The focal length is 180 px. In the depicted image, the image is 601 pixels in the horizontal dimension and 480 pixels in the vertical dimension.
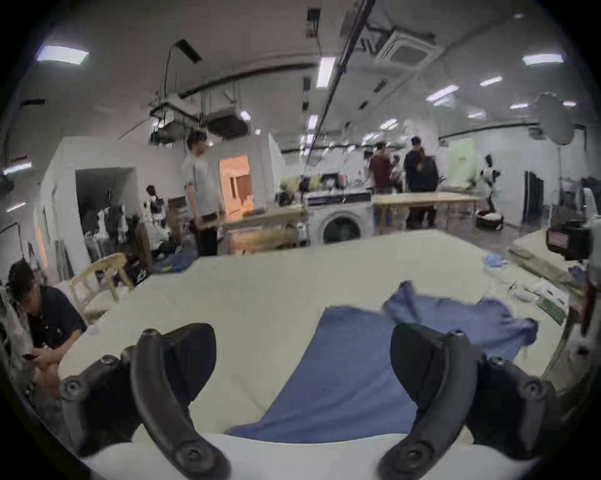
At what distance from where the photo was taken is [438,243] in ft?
2.849

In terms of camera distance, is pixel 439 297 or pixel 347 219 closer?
pixel 439 297

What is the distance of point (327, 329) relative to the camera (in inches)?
16.45

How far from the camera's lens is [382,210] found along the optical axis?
5.020 ft

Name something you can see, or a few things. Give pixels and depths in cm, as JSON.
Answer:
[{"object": "blue shirt", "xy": [351, 373], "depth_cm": 28.9}]

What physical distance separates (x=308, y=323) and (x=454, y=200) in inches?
79.78

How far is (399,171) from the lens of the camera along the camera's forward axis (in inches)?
168.22

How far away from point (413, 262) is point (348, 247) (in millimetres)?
402

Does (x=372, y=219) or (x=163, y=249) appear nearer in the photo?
(x=372, y=219)

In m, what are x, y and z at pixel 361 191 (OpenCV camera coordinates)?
(0.525, -0.425, 1.454)

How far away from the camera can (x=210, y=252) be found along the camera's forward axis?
1.691 metres

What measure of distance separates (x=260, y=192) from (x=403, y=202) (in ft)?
17.859

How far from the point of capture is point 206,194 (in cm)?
157.2

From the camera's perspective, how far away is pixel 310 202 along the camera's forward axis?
1462 mm

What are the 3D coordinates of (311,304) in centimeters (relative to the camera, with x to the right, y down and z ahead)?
(3.6, 20.7, 54.9)

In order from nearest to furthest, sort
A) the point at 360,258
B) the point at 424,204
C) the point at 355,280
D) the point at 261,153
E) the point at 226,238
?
the point at 355,280
the point at 360,258
the point at 424,204
the point at 226,238
the point at 261,153

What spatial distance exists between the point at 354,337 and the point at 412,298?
0.785ft

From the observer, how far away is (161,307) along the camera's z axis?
0.541m
